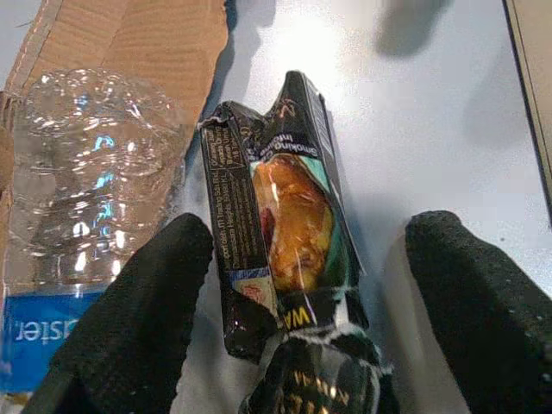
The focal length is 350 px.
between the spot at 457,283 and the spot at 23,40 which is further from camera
the spot at 23,40
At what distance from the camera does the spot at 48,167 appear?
about 107 millimeters
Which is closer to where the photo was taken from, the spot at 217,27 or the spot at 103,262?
the spot at 103,262
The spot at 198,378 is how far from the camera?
about 105 millimeters
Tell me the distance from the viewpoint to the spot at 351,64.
about 126 millimeters
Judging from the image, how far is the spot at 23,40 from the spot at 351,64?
about 178 millimeters
